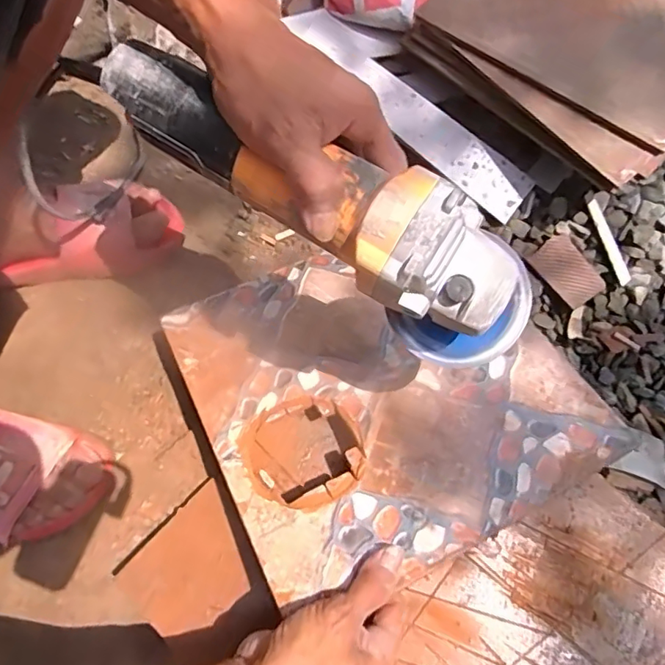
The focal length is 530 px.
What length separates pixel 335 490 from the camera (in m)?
0.39

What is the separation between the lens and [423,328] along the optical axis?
354 millimetres

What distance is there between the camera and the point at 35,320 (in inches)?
21.41

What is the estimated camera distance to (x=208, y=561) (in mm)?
416

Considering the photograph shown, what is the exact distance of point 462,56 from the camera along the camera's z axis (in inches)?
23.08

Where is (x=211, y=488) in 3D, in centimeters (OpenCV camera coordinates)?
(-10.1, 13.0, 43.9)

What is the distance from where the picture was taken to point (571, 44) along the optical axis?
21.87 inches

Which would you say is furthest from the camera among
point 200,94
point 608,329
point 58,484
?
point 608,329

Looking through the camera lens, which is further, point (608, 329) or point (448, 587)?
point (608, 329)

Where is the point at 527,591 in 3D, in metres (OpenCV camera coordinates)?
(0.154, 0.205, 0.415)

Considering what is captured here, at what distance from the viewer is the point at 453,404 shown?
434 mm

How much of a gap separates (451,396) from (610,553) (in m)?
0.18

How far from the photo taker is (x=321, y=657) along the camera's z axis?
306mm

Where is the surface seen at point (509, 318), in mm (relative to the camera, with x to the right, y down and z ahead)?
(114, -9, 341)

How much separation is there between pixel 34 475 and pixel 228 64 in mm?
371

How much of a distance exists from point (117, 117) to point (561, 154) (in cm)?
52.8

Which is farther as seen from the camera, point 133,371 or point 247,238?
point 247,238

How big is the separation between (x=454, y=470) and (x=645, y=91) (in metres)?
0.43

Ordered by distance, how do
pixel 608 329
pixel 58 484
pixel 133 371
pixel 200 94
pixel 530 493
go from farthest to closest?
pixel 608 329 → pixel 133 371 → pixel 58 484 → pixel 530 493 → pixel 200 94

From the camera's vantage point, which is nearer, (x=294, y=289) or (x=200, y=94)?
(x=200, y=94)

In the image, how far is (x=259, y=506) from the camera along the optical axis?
387mm

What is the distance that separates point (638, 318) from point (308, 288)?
379 millimetres

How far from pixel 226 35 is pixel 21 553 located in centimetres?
43.7
